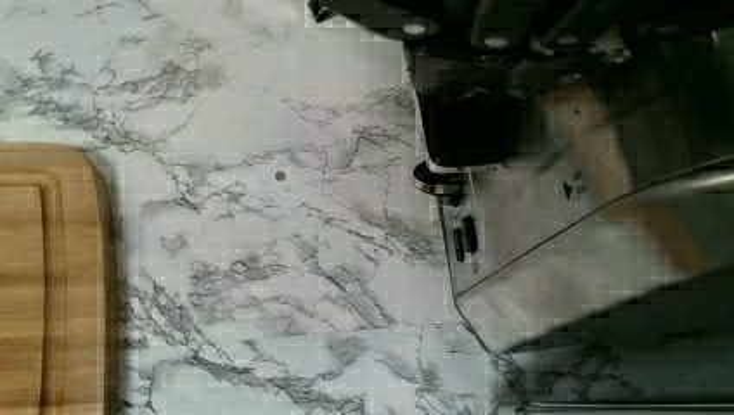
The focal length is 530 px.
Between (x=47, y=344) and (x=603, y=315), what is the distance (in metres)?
0.23

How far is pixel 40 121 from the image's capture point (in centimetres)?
28.7

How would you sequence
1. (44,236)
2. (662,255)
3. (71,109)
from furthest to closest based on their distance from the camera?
(71,109) > (44,236) > (662,255)

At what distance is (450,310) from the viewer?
0.28 metres

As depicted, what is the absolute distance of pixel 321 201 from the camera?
292mm

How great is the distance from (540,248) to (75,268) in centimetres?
20.4

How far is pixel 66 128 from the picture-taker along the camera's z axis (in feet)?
0.94

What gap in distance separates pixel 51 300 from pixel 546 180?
0.22 meters

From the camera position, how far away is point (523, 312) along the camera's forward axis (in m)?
0.20

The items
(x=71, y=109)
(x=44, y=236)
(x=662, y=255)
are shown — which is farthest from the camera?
(x=71, y=109)

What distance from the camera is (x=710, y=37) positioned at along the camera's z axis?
127 mm

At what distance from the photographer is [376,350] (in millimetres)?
268

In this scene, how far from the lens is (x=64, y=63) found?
30.1 centimetres

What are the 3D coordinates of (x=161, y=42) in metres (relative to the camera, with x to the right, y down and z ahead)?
(-0.124, -0.093, 0.312)

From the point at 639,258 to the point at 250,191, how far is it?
20.2 centimetres

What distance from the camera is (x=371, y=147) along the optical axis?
0.31 m

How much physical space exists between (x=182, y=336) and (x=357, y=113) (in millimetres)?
153

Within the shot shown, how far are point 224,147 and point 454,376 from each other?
0.563 feet

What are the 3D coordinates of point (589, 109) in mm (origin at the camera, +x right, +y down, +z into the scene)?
(58, -25, 146)

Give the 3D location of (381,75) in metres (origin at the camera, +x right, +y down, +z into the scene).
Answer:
(0.004, -0.077, 0.323)

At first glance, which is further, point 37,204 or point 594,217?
point 37,204

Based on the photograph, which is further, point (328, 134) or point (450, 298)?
point (328, 134)
